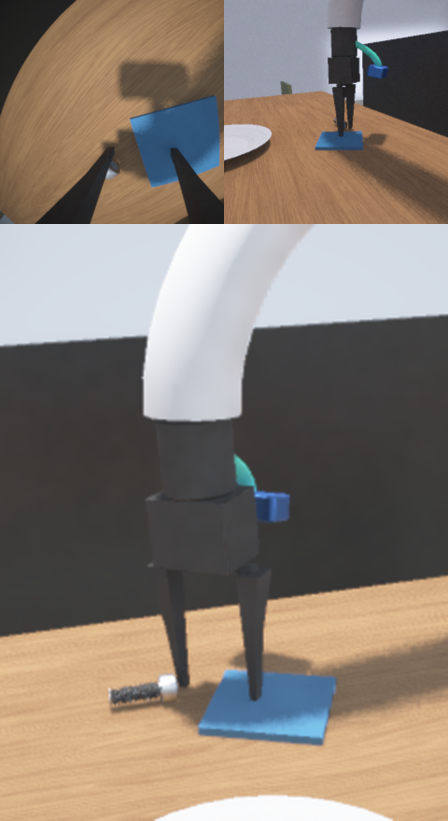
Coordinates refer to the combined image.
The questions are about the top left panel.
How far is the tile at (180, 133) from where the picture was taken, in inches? 5.1 inches
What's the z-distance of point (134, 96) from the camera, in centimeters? 13.8 centimeters
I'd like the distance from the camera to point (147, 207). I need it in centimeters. 17.4 centimeters
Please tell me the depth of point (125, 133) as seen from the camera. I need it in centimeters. 15.0 centimeters
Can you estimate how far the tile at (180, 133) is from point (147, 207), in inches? 5.7 inches
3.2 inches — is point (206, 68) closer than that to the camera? no
